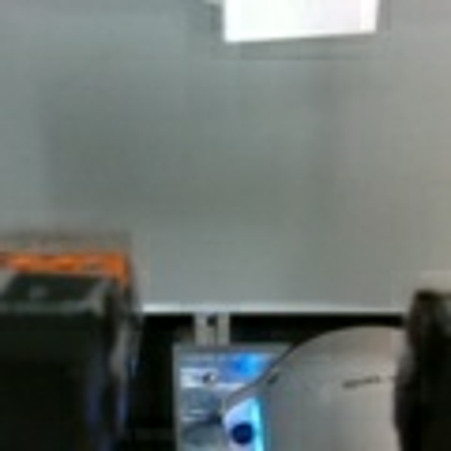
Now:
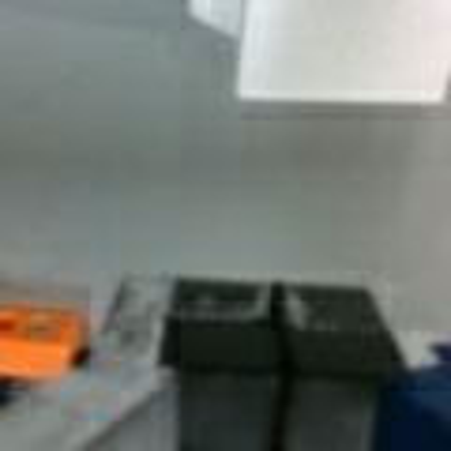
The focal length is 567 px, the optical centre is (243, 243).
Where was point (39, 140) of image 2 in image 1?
[81, 110]
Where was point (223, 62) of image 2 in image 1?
[213, 29]
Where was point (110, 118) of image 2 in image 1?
[133, 85]
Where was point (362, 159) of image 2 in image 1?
[329, 94]
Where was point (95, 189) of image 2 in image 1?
[126, 145]
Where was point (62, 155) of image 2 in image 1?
[98, 120]
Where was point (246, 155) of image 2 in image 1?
[239, 102]
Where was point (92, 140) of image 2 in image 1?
[120, 105]
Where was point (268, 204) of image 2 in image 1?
[262, 141]
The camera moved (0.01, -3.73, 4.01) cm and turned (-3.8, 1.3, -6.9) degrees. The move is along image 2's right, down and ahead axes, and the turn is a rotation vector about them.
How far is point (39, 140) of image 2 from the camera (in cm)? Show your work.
In image 1: (81, 110)
Lens distortion: small
Without the rotation = (81, 110) rotated by (3.8, -1.3, 6.9) degrees = (84, 49)
Shift in y = 49 - 140 = -91 px
Pixels from centre = 49 - 243 = -194 px
Depth = (focal length × move down - pixels from centre × move ahead) / shift = (567 × (-3.73) - (-194) × 4.01) / (-91) = (-2114.91 - (-777.94)) / (-91) = -1336.97 / (-91) = 14.7 cm
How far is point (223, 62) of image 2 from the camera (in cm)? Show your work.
In image 1: (213, 29)
Lens distortion: small
Without the rotation = (213, 29) rotated by (3.8, -1.3, 6.9) degrees = (228, -18)
Shift in y = -18 - 62 = -80 px
Pixels from centre = -18 - 243 = -261 px
Depth = (focal length × move down - pixels from centre × move ahead) / shift = (567 × (-3.73) - (-261) × 4.01) / (-80) = (-2114.91 - (-1046.61)) / (-80) = -1068.3 / (-80) = 13.4 cm
